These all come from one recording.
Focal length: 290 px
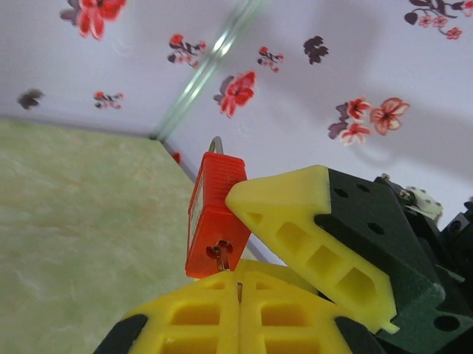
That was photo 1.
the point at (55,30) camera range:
43.9 centimetres.
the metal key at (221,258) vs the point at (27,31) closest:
The metal key at (221,258).
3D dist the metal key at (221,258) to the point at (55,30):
49.3 centimetres.
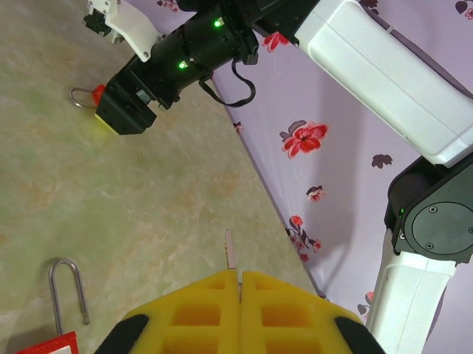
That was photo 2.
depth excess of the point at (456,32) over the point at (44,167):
30.4 centimetres.
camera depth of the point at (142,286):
30.1 centimetres.
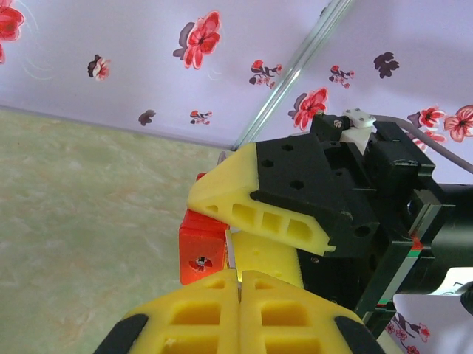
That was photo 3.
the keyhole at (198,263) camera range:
13.2 centimetres.
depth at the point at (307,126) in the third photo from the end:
60.7 centimetres.
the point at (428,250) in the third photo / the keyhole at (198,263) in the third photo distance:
9.5 centimetres.
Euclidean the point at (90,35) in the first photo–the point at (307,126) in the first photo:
43.0 centimetres.
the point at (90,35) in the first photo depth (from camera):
47.9 centimetres.
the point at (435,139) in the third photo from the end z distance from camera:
50.3 centimetres.
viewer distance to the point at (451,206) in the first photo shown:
49.2 centimetres.
